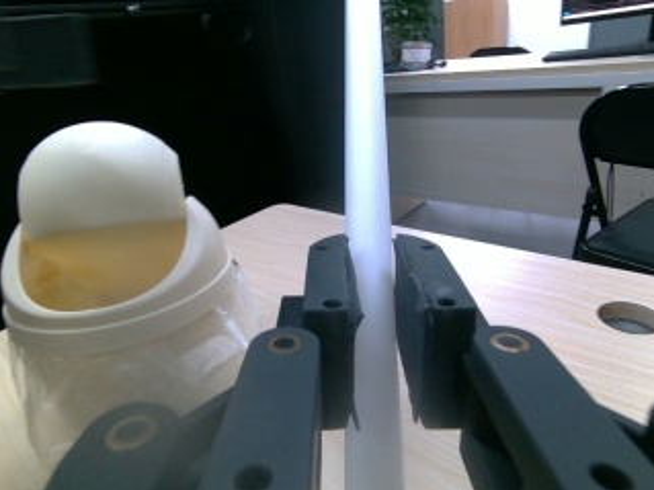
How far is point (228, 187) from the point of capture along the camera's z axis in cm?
131.6

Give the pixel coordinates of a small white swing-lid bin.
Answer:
[105,298]

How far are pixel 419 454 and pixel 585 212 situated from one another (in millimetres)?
927

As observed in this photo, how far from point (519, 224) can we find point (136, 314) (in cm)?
156.3

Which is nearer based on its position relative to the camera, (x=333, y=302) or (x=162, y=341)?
(x=333, y=302)

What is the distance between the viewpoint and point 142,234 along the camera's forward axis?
10.37 inches

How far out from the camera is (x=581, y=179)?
138.6 centimetres

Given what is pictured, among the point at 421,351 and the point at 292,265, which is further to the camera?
the point at 292,265

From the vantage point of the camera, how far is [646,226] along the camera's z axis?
38.88 inches

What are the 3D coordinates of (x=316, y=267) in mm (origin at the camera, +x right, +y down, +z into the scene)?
(-2, 4, 83)

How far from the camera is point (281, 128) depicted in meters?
1.382

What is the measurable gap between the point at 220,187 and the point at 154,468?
130.2 cm

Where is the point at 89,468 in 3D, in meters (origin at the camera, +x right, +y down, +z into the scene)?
(-0.025, 0.023, 0.046)

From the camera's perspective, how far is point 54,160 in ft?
0.799

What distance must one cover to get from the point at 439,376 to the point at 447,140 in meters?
1.668

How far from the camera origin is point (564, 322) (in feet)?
1.285

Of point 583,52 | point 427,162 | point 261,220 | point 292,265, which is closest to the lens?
point 292,265

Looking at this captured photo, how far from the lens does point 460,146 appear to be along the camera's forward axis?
5.291ft
